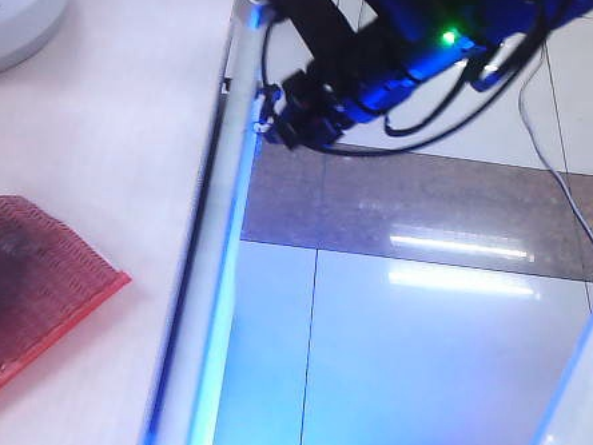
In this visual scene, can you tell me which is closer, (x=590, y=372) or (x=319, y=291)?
(x=590, y=372)

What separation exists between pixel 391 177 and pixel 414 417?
0.57 metres

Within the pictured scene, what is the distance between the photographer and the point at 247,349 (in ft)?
3.89

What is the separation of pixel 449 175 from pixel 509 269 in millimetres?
274

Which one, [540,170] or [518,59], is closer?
[518,59]

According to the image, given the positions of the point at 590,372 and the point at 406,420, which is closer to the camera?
the point at 590,372

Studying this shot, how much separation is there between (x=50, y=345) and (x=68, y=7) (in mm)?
329

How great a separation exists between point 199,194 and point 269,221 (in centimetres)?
87.0

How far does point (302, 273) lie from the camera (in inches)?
50.71

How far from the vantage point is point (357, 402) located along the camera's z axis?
1145mm

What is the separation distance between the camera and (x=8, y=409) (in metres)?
0.38

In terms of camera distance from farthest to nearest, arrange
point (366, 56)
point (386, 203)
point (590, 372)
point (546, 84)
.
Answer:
point (546, 84) → point (386, 203) → point (590, 372) → point (366, 56)

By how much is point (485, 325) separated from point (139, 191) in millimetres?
976

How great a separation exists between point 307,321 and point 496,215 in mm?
534

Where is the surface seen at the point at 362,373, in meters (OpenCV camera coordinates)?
(0.130, 0.297, 1.178)

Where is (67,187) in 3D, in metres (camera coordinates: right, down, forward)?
(-0.171, -0.026, 0.465)

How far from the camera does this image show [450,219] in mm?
1399

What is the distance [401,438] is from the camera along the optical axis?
1.12 m

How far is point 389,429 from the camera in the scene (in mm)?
1123

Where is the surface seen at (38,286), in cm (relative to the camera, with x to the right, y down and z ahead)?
(-16.4, 4.1, 39.5)

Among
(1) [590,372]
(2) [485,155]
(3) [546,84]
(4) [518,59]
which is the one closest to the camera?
(4) [518,59]

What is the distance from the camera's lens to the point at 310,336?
1.21m

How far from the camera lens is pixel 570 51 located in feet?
5.76
